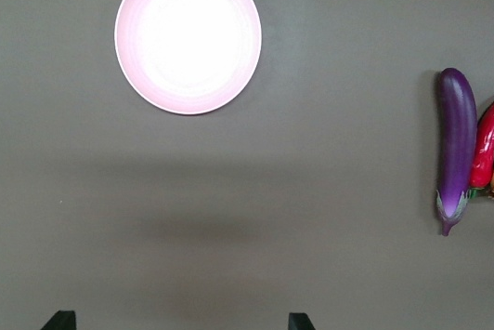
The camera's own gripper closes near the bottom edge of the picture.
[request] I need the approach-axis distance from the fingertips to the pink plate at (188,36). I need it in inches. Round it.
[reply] approximately 14 inches
